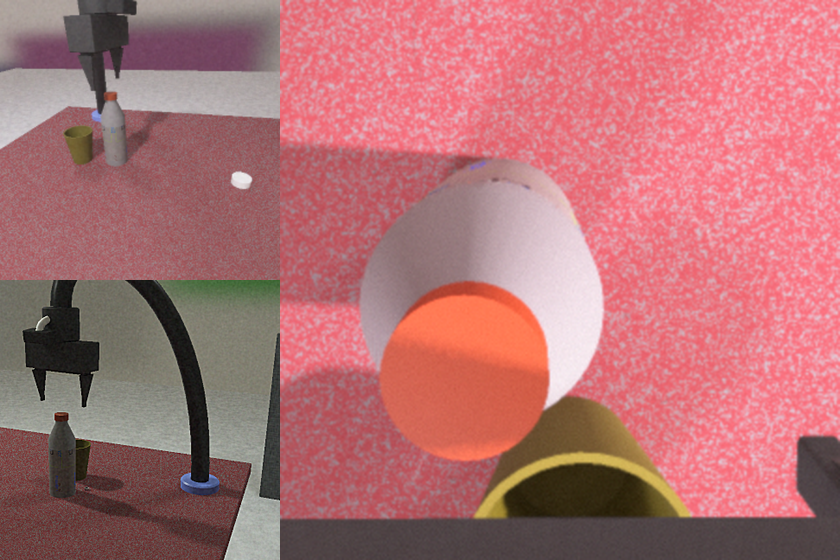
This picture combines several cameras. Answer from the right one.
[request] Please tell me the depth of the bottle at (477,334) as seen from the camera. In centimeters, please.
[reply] About 15.5 cm.
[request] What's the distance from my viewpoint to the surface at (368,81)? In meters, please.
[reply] About 0.321 m.
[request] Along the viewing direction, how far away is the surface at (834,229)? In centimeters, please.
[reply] About 33.8 cm.
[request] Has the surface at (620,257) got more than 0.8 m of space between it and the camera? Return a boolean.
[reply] False
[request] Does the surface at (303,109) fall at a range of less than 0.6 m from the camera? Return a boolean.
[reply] True
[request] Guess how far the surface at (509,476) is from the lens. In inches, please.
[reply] About 10.4 in.
